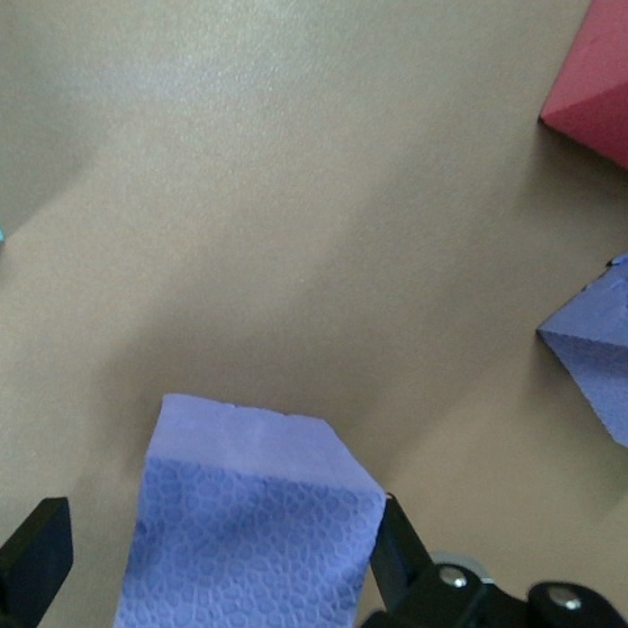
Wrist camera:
> In this image, how far are the gripper's fingertips from the purple block at [245, 523]?
0.050 metres
> Tell me whether the crimson cube at [618, 92] is above or below the gripper axis in the wrist view, and how far.
up by 0.126 metres
> Would lining up on the crimson cube at [618, 92] mean heading right? Write 1 for yes and 0 for no.
1
> Please report the distance between the lens and the crimson cube at [618, 92].
0.144 metres
